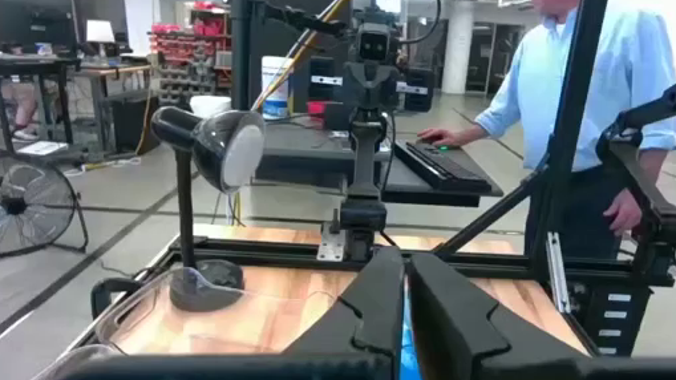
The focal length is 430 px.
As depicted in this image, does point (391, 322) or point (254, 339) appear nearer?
point (391, 322)

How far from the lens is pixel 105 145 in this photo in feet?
12.83

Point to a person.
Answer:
[630,71]

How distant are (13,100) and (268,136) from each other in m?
3.21

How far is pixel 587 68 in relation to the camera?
0.57m

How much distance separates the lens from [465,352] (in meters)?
0.06

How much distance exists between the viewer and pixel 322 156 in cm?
114.7

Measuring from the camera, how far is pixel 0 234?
2.30 meters

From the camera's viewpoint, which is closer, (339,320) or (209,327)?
(339,320)

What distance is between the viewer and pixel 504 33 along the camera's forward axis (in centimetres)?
361.4

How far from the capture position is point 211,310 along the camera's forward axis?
2.053ft

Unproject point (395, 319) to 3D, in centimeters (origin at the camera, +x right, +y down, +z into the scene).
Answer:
(0.9, 2.1, 6.8)

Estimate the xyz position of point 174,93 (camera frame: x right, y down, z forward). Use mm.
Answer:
(-1535, -909, 4167)

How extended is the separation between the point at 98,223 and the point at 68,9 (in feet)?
6.68

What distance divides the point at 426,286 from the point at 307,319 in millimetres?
554

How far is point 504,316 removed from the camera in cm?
6.7

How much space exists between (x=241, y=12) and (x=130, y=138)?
339.2 centimetres

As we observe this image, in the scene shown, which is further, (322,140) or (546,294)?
(322,140)
